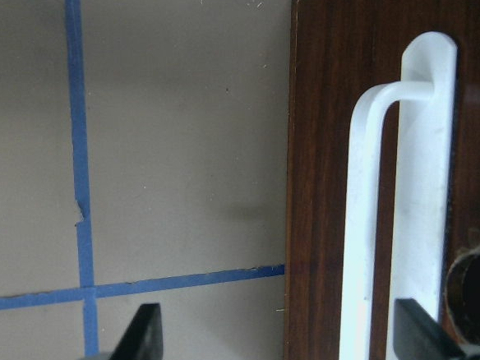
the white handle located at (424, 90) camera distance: 15.3 centimeters.
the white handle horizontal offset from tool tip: Right by 6.0 centimeters.
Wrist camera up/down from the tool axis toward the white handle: Up.
